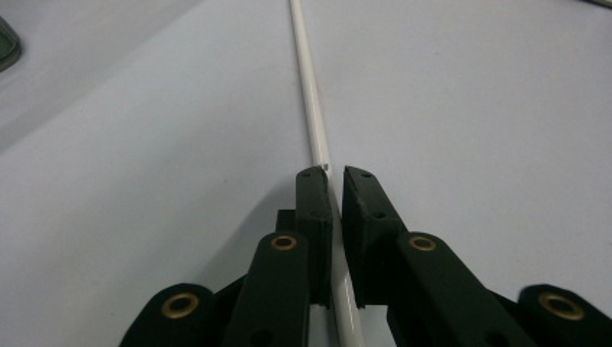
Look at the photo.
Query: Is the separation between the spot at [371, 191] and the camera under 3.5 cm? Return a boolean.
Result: False
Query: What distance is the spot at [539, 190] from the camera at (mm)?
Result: 126 mm
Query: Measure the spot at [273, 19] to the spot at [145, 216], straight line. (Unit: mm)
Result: 103 mm
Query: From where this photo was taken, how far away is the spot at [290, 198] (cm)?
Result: 11.4 cm
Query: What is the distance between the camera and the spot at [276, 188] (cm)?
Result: 11.5 cm
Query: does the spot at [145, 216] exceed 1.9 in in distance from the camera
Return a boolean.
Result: True
